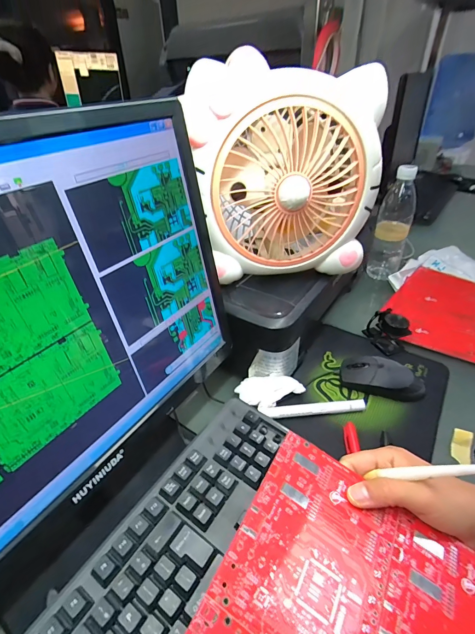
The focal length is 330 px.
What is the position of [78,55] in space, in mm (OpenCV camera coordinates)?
(-802, -1320, 1647)

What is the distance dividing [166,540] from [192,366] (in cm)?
17.0

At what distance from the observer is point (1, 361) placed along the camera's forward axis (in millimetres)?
224

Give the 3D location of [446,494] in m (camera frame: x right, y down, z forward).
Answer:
(0.160, 0.135, 0.249)

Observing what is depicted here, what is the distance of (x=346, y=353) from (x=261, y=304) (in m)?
0.19

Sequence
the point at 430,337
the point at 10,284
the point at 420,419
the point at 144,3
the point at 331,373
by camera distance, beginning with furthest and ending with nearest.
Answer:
the point at 144,3, the point at 430,337, the point at 331,373, the point at 420,419, the point at 10,284

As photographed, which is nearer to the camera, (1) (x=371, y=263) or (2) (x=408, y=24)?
(1) (x=371, y=263)

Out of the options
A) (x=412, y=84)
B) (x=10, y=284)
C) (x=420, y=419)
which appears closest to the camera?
(x=10, y=284)

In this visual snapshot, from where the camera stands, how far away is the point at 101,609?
0.25m

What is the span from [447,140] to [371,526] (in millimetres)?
1804

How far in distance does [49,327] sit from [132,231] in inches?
4.15

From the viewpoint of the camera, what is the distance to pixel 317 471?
0.27 meters

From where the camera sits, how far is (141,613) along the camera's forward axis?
253 millimetres

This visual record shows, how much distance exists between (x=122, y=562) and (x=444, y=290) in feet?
2.18

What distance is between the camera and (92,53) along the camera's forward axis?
5.413 feet

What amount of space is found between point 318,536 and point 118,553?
0.566ft

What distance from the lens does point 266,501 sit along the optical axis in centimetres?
25.0

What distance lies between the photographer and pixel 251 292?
457 millimetres

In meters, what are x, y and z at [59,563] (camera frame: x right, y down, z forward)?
(-0.166, 0.229, 0.304)

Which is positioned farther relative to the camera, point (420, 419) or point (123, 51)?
point (123, 51)

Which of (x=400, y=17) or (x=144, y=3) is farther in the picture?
(x=144, y=3)

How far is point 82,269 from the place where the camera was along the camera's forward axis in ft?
0.85

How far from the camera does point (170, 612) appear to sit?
10.05 inches
